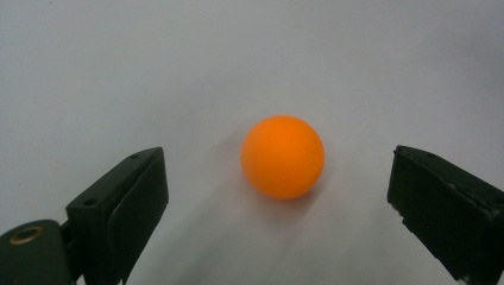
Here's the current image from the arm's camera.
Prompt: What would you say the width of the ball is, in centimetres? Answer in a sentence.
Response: To fit around the ball, the fingers should spread 3.8 centimetres.

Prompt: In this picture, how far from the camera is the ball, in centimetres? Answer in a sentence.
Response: In camera coordinates, the ball has a depth of 11.0 centimetres.

